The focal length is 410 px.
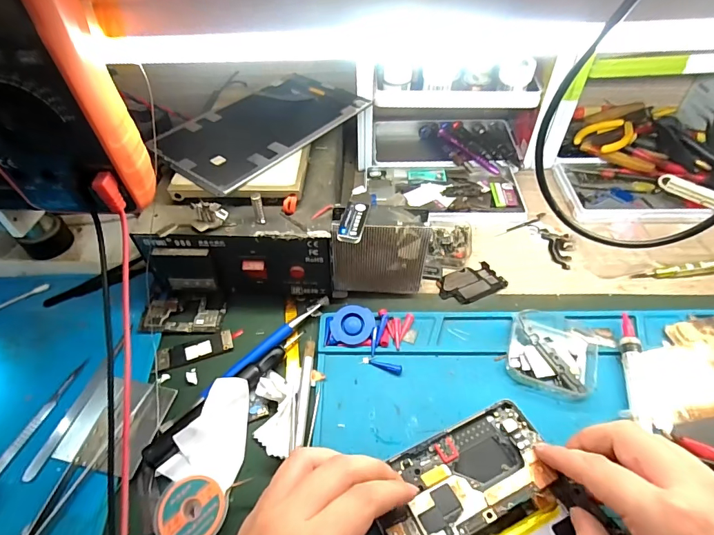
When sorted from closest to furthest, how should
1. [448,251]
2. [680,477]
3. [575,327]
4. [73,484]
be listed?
[680,477]
[73,484]
[575,327]
[448,251]

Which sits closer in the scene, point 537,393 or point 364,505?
point 364,505

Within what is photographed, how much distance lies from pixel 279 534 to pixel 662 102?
2.151 feet

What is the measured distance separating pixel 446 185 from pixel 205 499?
0.40 m

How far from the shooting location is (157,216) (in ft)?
1.10

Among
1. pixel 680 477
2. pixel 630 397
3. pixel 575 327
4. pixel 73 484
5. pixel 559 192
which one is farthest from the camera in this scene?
pixel 559 192

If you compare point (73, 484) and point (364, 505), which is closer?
point (364, 505)

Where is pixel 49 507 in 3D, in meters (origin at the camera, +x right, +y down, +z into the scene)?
(-0.204, 0.159, 0.259)

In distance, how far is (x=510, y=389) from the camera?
32.2 cm

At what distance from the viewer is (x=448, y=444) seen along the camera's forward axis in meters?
0.29

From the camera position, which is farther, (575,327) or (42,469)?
(575,327)

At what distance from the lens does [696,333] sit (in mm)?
347

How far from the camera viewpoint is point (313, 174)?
37.2cm

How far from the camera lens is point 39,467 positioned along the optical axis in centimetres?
28.2

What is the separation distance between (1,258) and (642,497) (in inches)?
21.81

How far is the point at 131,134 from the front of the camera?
23.9 centimetres

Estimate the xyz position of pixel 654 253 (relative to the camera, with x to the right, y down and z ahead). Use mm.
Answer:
(296, -14, 423)

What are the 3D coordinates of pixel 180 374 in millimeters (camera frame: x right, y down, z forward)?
(-148, 90, 332)

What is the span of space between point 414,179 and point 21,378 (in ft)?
1.46

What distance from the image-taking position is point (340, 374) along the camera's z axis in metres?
0.33

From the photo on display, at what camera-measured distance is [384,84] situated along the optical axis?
0.45 meters

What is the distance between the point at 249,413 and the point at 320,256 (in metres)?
0.14

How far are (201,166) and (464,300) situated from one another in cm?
26.6
